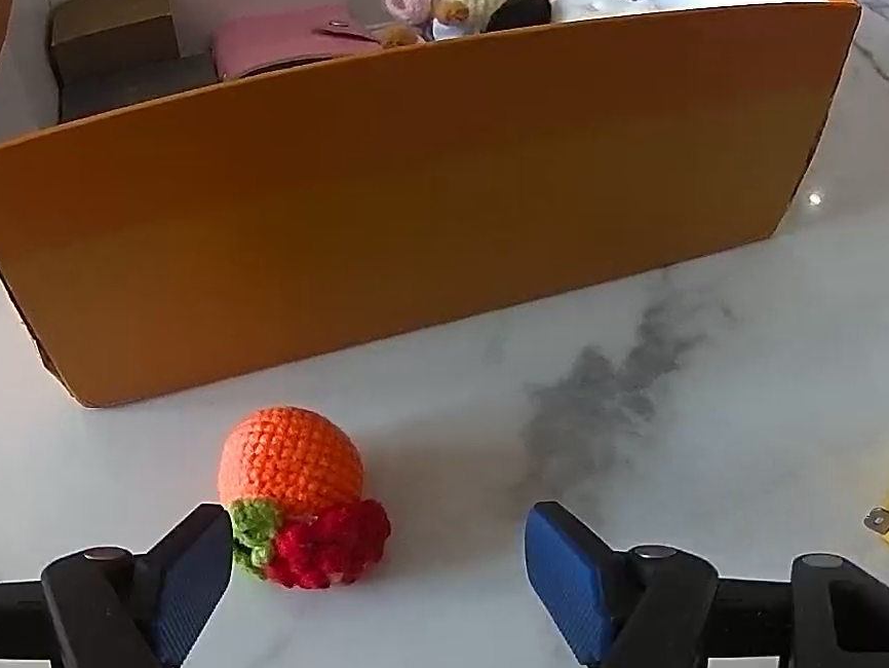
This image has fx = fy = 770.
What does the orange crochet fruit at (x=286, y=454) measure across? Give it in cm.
roughly 3.9 cm

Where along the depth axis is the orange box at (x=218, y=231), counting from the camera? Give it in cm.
About 21.0 cm from the camera.

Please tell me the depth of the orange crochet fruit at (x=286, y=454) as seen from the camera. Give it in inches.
The camera is 8.0 in from the orange crochet fruit at (x=286, y=454).

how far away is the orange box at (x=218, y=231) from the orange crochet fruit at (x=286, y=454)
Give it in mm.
I'd say 65 mm.

